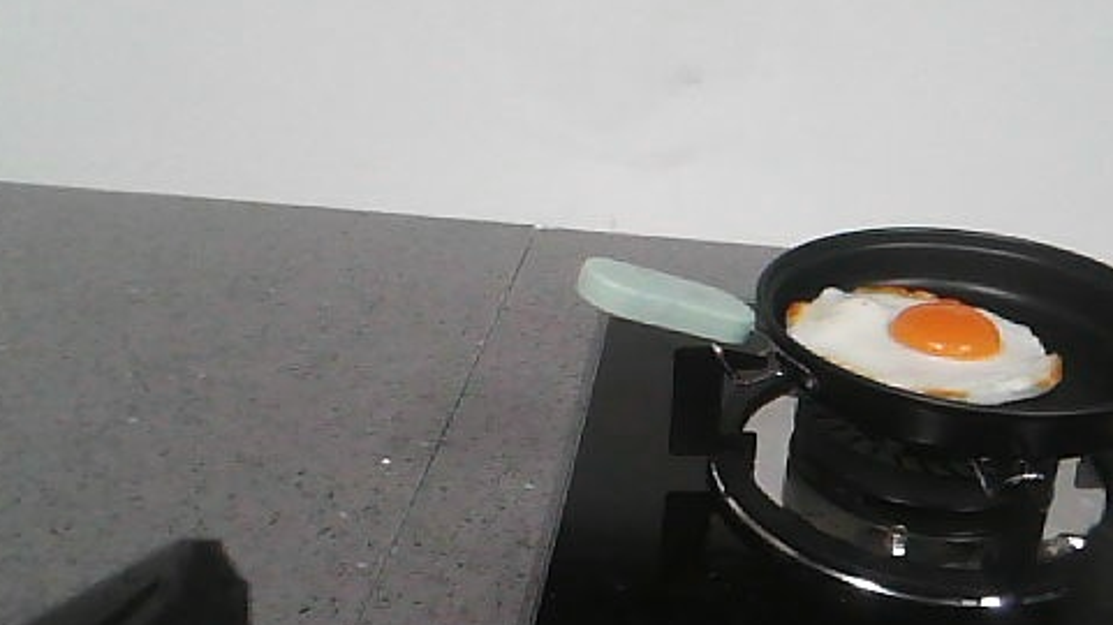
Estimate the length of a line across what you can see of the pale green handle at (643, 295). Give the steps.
Physical span ≈ 6.4 cm
Edge pixels: (577, 278), (754, 325)
Apparent span = sqrt((754 - 577)^2 + (325 - 278)^2) = 183 px
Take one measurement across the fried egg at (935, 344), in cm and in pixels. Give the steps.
Physical span ≈ 10.8 cm
Edge pixels: (790, 308), (1060, 376)
Apparent span = sqrt((1060 - 790)^2 + (376 - 308)^2) = 278 px
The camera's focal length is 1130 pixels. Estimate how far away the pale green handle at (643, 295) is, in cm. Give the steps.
Distance = focal length * physical span / apparent span = 1130 * 6.4 / 183 = 39.5 cm
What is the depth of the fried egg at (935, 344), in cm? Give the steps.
Distance = focal length * physical span / apparent span = 1130 * 10.8 / 278 = 43.9 cm
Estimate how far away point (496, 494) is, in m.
0.464
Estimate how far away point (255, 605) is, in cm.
39.3
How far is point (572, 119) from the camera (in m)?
0.695
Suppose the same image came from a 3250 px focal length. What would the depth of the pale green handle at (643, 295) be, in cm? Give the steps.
Distance = focal length * physical span / apparent span = 3250 * 6.4 / 183 = 113.7 cm
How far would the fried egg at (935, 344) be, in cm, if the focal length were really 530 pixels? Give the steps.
Distance = focal length * physical span / apparent span = 530 * 10.8 / 278 = 20.6 cm
